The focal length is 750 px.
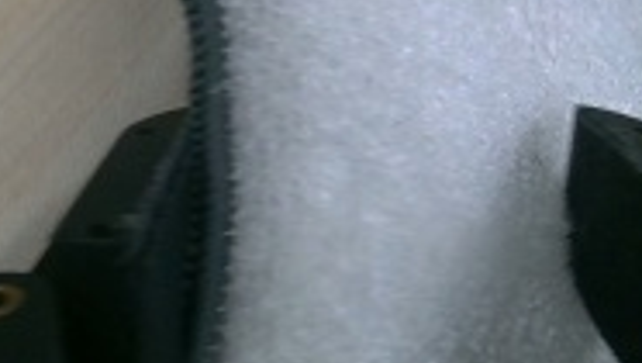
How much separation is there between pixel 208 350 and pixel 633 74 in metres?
0.084

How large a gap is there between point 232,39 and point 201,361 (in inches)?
1.58

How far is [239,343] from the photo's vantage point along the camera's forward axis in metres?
0.088

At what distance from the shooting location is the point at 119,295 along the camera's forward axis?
0.068 metres

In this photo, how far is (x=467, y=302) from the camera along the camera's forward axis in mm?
96

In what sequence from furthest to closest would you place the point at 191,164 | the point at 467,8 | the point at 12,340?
the point at 467,8 > the point at 191,164 > the point at 12,340

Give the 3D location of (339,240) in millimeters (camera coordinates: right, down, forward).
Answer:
(2, 7, 94)

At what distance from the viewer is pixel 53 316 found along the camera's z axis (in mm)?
63

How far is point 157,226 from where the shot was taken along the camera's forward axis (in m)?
0.074

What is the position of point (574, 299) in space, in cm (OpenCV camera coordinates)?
(3.3, 1.5, 9.9)

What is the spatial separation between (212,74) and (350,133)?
0.019 m

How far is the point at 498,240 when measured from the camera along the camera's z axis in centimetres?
9.9

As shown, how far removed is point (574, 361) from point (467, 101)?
0.037m

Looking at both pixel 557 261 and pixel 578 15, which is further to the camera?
pixel 578 15

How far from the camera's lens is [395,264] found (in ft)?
0.311

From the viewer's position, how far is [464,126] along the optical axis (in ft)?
0.340

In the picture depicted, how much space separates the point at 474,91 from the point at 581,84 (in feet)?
0.071

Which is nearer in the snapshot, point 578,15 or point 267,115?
point 267,115

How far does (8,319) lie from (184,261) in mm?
24

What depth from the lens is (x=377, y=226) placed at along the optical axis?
0.095m

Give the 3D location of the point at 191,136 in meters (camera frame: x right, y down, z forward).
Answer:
(-0.016, -0.006, 0.090)

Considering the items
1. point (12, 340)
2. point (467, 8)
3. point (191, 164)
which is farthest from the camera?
point (467, 8)
